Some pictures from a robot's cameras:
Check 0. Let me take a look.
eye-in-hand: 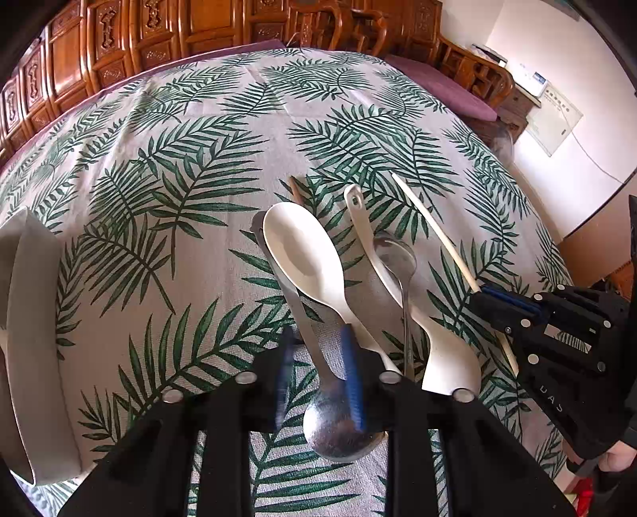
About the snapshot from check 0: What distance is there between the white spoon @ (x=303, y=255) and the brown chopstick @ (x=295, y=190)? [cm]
6.4
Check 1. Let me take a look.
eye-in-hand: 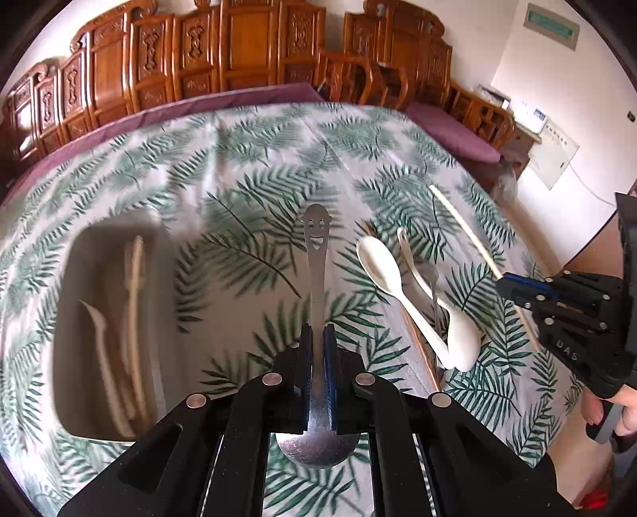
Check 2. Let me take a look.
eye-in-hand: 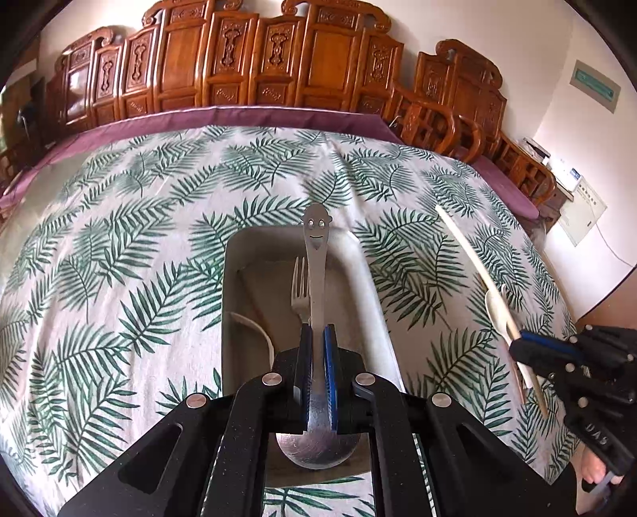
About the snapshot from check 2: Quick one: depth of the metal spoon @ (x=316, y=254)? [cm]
13.9
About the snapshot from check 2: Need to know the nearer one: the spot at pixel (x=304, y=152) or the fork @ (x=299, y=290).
fork @ (x=299, y=290)
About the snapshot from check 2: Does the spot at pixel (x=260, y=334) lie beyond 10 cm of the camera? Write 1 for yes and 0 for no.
1
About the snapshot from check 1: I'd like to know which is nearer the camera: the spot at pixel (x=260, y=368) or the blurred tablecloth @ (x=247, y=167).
spot at pixel (x=260, y=368)
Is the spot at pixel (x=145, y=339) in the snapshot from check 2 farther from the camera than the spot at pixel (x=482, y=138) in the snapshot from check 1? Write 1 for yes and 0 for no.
0
